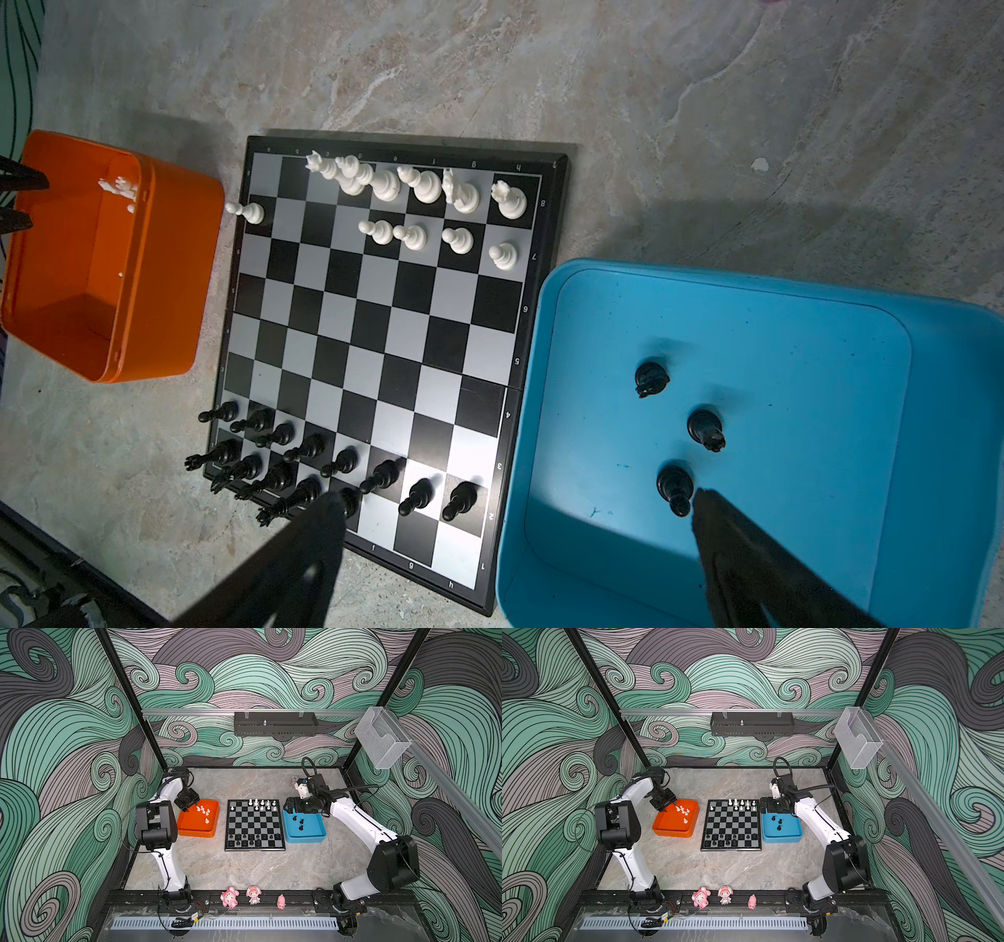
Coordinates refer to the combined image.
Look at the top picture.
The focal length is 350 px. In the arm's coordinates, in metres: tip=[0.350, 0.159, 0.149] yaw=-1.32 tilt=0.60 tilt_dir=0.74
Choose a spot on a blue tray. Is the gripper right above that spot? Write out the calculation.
Blue tray: at (761, 336)
Going straight down, the gripper lands at: (578, 404)
Offset right in the image: about 0.102 m
Offset up in the image: about 0.041 m
Image right, in the arm's axes = (cos(yaw), sin(yaw)) = (cos(-1.32), sin(-1.32)) = (0.248, -0.969)
Image up, in the arm's axes = (-sin(yaw), cos(yaw)) = (0.969, 0.248)
Move = offset right * image right + offset up * image up = 0.102 * (0.248, -0.969) + 0.041 * (0.969, 0.248) = (0.065, -0.089) m
New position = tip + move = (0.350, 0.159) + (0.065, -0.089) = (0.415, 0.070) m
Distance to move = sqrt(0.065^2 + (-0.089)^2) = 0.110 m
Lined up (within 0.02 m)? 0.110 >= 0.02, so no
